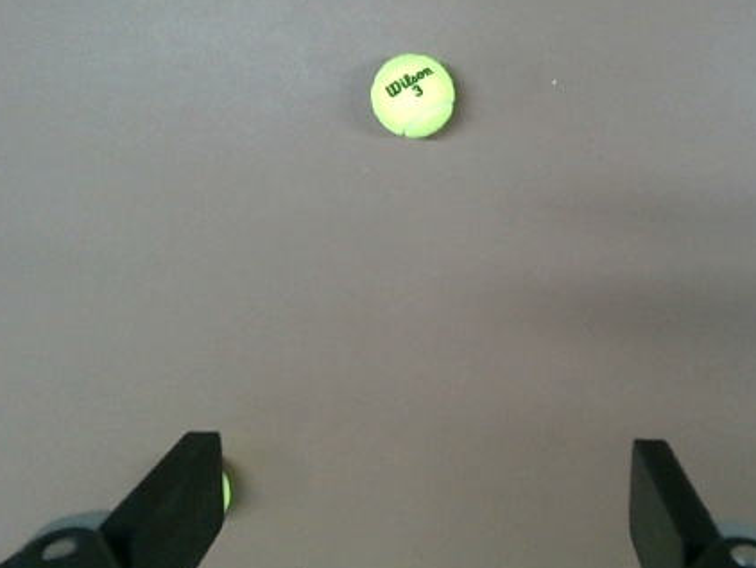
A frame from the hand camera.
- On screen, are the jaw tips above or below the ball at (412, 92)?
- Below.
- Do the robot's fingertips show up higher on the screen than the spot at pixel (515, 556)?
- Yes.
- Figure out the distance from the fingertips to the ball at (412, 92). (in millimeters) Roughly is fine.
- 422 mm.
